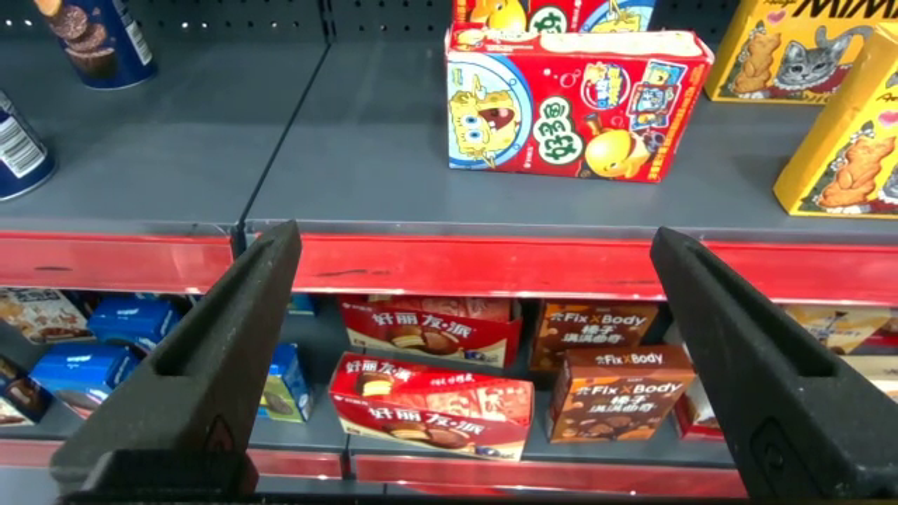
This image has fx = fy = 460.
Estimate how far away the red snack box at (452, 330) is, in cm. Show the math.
True size ≈ 27.5 cm
Endpoints: (347, 325), (519, 334)
Size in pixels = √((519 - 347)² + (334 - 325)²) = 172 px
Distance from the camera = focal length · true size / size in pixels = 460 · 27.5 / 172 = 73.5 cm
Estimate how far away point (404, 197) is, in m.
0.325
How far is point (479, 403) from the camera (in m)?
0.627
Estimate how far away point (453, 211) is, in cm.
31.7
